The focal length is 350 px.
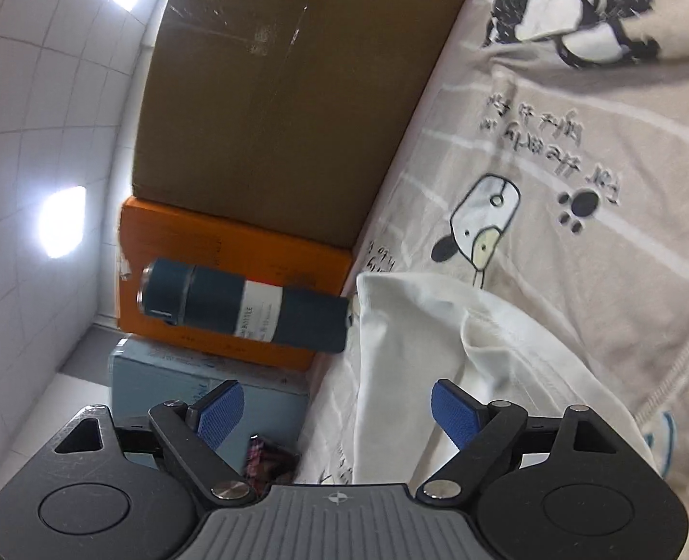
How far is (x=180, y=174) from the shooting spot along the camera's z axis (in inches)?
13.68

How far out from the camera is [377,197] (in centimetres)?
38.9

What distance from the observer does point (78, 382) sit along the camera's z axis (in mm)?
2898

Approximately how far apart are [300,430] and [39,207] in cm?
302.9

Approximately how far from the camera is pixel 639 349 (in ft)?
0.276

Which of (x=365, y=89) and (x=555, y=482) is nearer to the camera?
(x=555, y=482)

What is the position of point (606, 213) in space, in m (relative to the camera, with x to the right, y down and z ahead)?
(0.099, -0.027, 0.108)

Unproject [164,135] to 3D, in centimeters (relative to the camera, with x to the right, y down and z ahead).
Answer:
(-18.7, -15.4, 32.2)

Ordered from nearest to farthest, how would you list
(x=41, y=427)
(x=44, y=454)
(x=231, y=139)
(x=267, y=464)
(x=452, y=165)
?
1. (x=44, y=454)
2. (x=452, y=165)
3. (x=231, y=139)
4. (x=267, y=464)
5. (x=41, y=427)

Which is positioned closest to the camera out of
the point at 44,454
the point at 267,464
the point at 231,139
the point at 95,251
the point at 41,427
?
the point at 44,454

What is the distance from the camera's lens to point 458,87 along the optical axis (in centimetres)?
25.4

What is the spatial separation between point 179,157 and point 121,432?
0.337 m

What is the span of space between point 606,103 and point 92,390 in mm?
4073

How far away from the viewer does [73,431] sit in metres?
0.063

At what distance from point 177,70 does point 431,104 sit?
251mm

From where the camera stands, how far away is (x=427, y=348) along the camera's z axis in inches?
5.98

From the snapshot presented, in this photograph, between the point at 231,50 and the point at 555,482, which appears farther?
the point at 231,50

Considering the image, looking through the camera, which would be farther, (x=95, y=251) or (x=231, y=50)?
(x=95, y=251)

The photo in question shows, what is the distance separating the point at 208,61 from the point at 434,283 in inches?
12.04

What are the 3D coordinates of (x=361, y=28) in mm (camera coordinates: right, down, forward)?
(18, -244, 284)

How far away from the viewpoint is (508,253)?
158 mm

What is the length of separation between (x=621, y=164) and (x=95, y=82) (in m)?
3.672

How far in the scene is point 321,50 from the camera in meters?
0.294
